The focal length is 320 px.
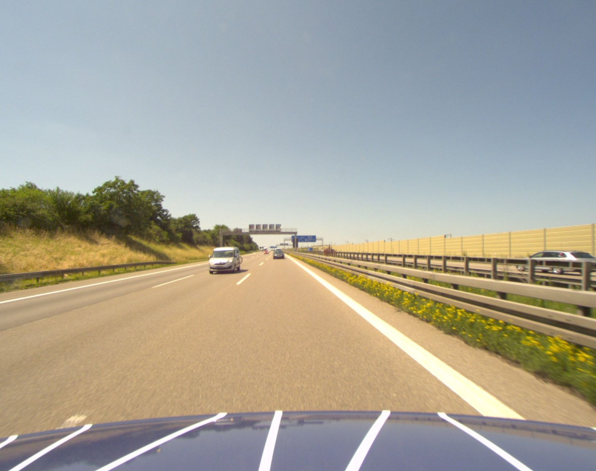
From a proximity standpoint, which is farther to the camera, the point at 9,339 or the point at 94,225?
the point at 94,225

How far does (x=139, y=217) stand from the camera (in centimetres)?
4276

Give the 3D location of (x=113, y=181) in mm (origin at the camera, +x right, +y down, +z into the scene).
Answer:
(-26915, -7733, 44794)

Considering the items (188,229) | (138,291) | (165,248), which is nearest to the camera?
(138,291)

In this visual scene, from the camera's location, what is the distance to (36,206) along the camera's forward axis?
2900 centimetres

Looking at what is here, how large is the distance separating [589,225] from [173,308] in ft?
120

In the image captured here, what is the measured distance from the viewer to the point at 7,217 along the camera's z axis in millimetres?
26146

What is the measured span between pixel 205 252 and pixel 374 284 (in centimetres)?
6737

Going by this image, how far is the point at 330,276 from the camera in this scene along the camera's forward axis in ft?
57.2

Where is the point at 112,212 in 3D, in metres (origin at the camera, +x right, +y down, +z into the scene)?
(-24.24, -2.94, 39.98)

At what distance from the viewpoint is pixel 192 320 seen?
739 centimetres

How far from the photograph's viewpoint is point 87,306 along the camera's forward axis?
9818mm

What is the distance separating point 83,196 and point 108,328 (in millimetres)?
41201

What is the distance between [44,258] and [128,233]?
1957 centimetres

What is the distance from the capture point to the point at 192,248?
70.1m

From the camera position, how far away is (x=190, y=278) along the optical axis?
1880 cm

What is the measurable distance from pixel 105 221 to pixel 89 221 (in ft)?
8.14

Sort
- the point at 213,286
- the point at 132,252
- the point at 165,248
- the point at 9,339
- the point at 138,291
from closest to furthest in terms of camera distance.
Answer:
the point at 9,339
the point at 138,291
the point at 213,286
the point at 132,252
the point at 165,248

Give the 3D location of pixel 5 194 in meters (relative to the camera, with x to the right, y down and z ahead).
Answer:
(-30.47, -4.23, 31.24)

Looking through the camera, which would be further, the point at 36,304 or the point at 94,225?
the point at 94,225

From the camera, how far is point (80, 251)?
28.5 m

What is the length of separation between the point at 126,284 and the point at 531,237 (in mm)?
40482

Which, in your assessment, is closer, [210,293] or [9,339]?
[9,339]
